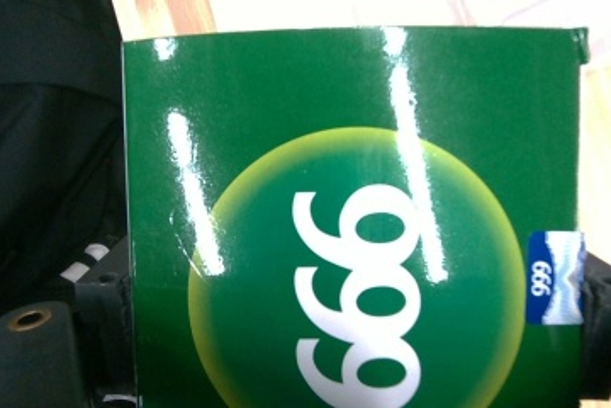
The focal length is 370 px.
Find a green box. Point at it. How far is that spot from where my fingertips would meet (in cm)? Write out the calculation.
Where the fingertips would meet: pixel (330, 225), depth ≈ 11.2 cm
Green box: pixel (353, 155), depth ≈ 6.3 cm
Ahead = object depth − fingertip depth = 6.3 − 11.2 = -4.9 cm
Right of the fingertips ≈ 0.0 cm
Down from the fingertips ≈ -1.5 cm
Straight-line distance = √(ahead² + right² + down²) = √((-4.9)² + 0.0² + (-1.5)²) = 5.1 cm
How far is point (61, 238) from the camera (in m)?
0.319
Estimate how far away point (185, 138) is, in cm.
6.4
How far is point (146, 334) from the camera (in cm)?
6.7
